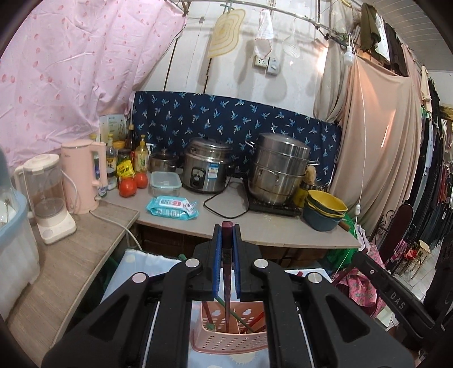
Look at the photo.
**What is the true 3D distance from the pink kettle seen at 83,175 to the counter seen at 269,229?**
It comes to 73.9cm.

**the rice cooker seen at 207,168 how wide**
Best guess: 22.0cm.

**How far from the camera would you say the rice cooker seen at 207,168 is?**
Estimated at 82.7cm.

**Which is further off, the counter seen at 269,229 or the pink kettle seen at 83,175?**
I'd go with the counter.

